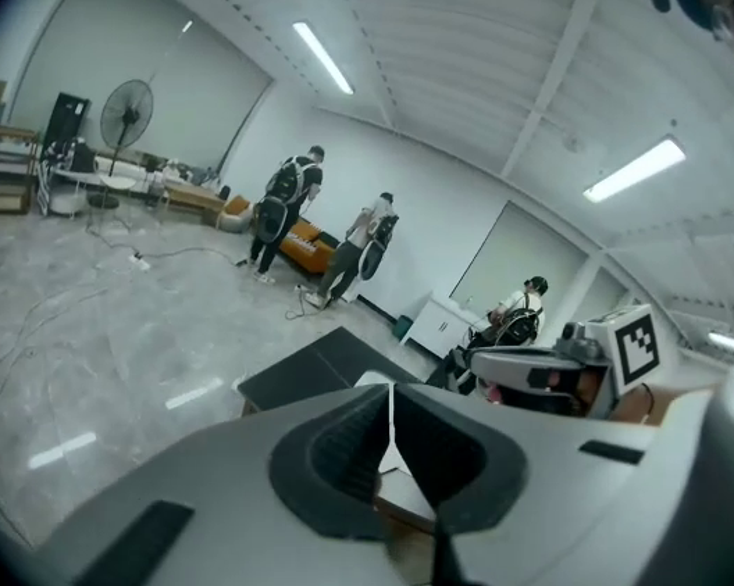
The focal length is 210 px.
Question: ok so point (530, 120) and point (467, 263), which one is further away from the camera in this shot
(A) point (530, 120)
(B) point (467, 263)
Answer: B

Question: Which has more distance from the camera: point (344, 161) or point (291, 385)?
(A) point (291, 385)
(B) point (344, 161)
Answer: B

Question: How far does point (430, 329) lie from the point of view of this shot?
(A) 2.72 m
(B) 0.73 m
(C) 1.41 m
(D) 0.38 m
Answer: A

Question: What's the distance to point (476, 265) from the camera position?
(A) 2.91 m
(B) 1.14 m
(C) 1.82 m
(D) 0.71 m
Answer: A

